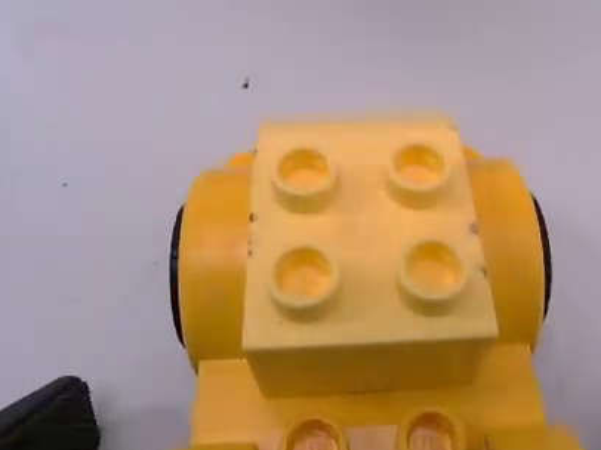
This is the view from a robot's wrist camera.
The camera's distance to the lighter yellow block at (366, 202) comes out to 78 mm.
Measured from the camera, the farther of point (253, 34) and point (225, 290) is point (253, 34).
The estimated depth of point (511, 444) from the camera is 70 mm.
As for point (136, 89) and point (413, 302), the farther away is point (136, 89).
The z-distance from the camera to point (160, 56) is 155 mm.
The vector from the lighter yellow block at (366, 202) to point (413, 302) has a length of 16 mm.
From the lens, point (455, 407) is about 79 mm away.
